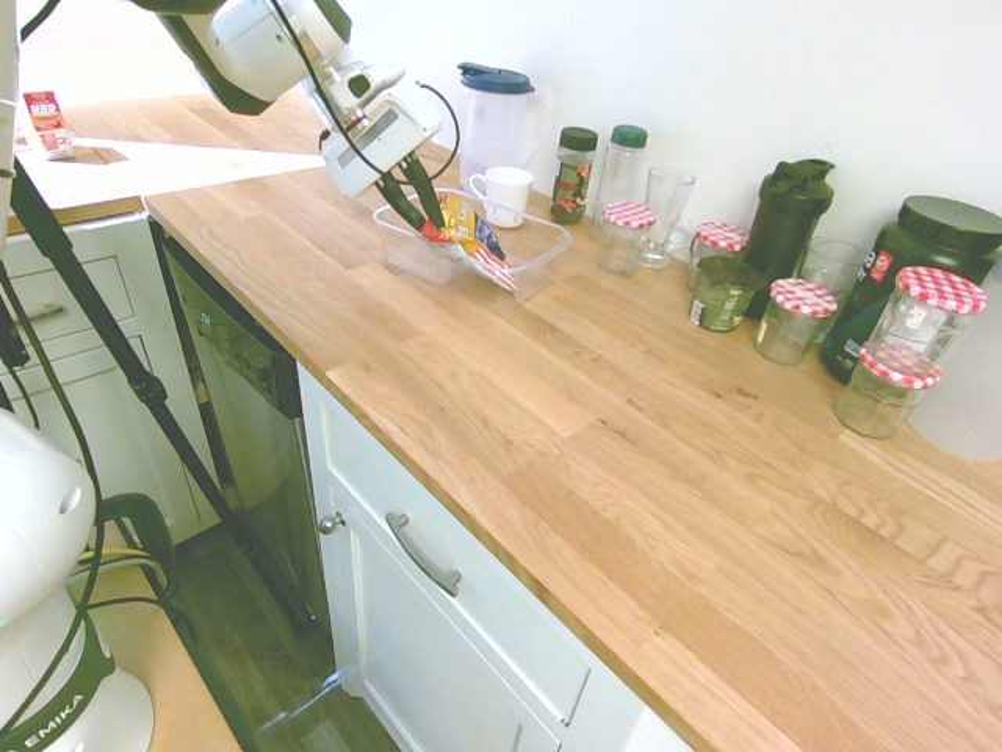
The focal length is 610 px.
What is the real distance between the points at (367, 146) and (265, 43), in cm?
17.8
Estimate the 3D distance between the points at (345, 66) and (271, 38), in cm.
11.3
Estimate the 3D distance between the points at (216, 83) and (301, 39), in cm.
10.2
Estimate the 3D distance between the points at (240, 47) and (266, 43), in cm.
2.8
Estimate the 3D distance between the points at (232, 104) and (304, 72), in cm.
8.8
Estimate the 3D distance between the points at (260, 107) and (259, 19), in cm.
9.4
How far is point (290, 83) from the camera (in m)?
0.699
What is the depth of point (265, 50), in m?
0.653
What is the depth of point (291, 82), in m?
0.698
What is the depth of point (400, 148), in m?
0.777
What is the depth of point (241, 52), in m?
0.648
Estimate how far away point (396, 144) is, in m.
0.776
